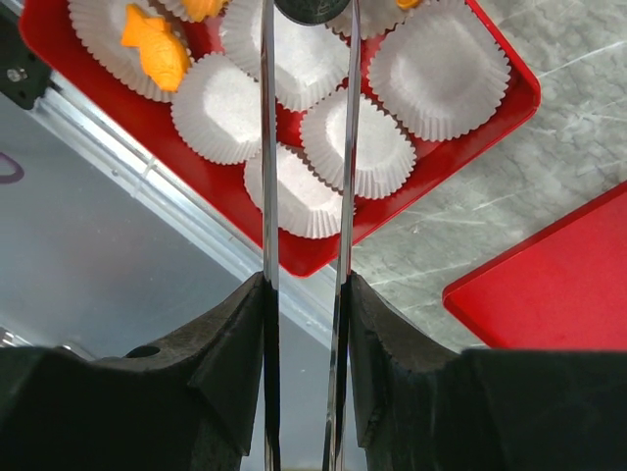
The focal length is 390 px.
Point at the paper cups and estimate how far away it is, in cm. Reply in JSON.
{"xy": [437, 68], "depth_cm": 24.5}
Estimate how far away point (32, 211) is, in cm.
41.8
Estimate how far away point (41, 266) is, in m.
0.471
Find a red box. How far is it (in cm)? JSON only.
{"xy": [510, 93], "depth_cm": 22.2}
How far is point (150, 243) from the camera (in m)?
0.401
